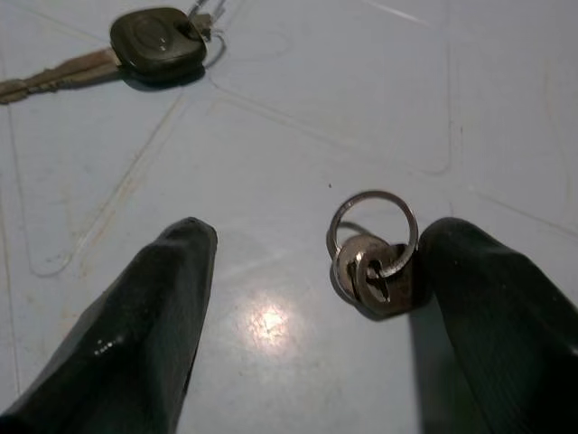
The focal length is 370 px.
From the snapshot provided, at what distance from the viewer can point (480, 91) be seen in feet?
0.54

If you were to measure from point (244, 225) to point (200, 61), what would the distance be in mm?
72

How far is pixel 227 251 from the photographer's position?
0.347ft

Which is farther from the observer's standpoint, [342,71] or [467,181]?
[342,71]

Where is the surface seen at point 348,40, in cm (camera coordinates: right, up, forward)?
(2.8, 8.0, 17.0)

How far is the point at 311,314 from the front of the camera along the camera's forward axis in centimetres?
10.0

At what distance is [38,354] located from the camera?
8.7 centimetres

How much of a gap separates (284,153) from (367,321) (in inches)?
2.42

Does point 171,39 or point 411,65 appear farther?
point 411,65

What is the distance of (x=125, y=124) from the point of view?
12.3 cm

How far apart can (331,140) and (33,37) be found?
121mm

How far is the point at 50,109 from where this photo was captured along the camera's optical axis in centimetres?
12.2

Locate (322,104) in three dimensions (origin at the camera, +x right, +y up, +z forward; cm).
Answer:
(1.4, 4.2, 14.3)

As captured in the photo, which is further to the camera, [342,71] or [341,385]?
[342,71]

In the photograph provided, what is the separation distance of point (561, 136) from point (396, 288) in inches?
4.49

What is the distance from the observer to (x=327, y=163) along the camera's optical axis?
127mm

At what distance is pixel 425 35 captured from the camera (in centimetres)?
18.2
